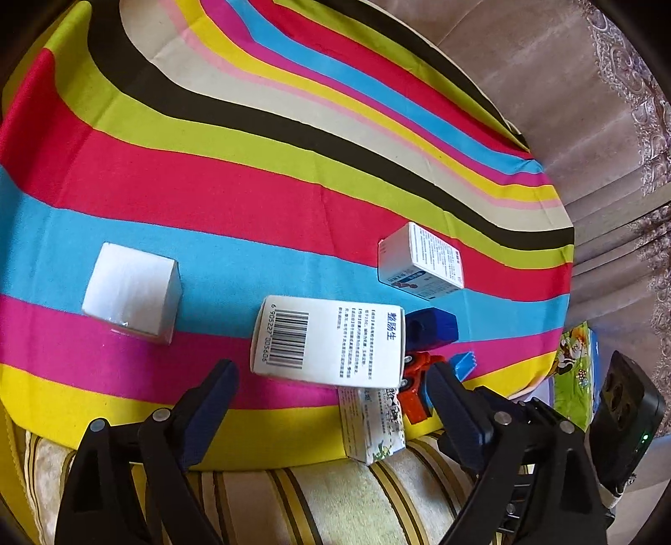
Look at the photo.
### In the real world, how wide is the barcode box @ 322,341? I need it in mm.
39 millimetres.

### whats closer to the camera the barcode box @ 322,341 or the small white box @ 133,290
The small white box.

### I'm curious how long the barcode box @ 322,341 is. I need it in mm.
70 millimetres.

